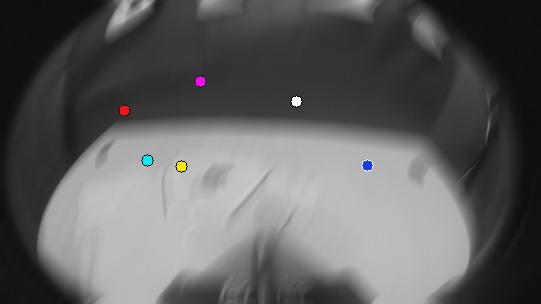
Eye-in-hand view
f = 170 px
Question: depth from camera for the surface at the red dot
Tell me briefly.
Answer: That's 34cm.

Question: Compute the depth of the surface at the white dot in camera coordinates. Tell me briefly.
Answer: Roughly 35cm from the viewpoint.

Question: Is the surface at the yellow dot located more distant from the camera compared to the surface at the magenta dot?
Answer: no

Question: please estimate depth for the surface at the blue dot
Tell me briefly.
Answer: 29cm.

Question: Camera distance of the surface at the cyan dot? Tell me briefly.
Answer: Close to 29cm.

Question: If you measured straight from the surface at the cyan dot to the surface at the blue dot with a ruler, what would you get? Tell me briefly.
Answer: My estimate is 45cm.

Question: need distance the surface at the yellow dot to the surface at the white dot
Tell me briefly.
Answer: Just about 28cm.

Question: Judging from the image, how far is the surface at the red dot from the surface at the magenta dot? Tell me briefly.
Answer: About 28cm, straight-line.

